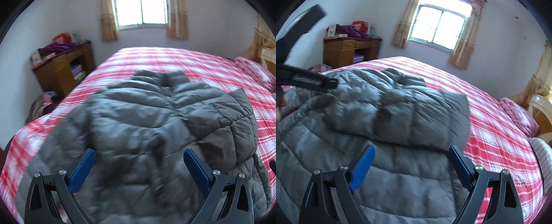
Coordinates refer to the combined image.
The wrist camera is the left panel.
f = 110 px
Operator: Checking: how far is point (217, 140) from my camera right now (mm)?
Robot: approx. 166 mm
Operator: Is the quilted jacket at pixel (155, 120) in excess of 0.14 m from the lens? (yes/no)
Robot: yes
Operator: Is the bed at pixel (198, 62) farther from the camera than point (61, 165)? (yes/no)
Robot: yes
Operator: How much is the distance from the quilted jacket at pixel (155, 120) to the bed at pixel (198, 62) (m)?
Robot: approx. 0.698 m
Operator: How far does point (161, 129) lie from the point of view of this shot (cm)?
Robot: approx. 21.9 cm
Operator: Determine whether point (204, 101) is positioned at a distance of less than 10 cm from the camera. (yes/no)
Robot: no
